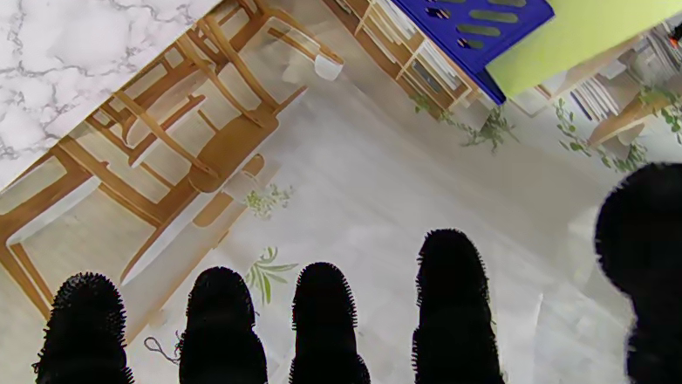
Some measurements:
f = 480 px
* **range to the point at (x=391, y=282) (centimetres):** 70
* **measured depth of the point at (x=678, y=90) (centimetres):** 105
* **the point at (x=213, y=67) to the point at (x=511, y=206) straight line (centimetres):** 55
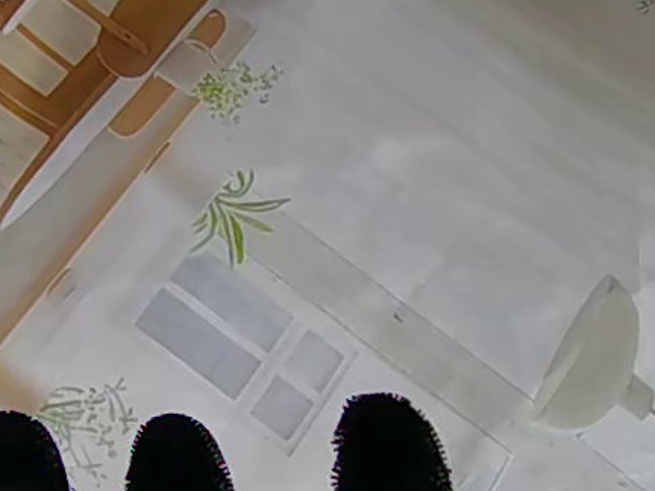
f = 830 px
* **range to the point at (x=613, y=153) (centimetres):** 79
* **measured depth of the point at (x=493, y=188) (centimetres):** 74
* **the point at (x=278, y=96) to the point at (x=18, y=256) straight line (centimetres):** 25
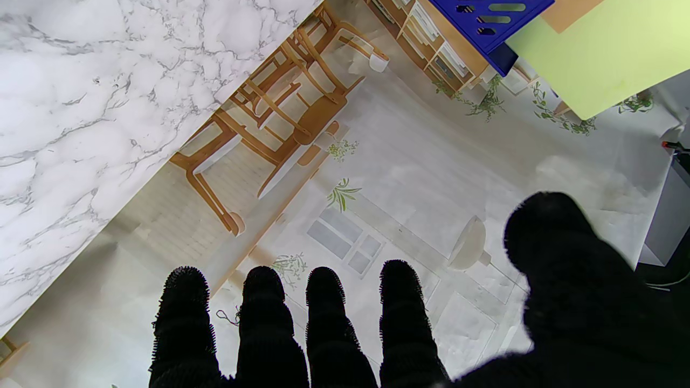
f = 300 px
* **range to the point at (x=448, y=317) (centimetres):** 63
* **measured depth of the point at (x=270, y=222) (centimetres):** 61
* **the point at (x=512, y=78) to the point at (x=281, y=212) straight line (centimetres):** 80
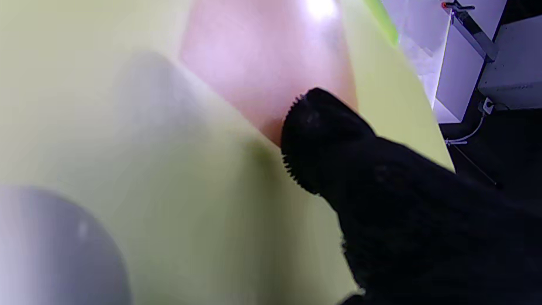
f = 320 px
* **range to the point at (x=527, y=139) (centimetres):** 231
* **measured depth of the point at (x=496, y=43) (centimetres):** 241
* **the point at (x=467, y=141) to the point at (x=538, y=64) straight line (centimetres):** 62
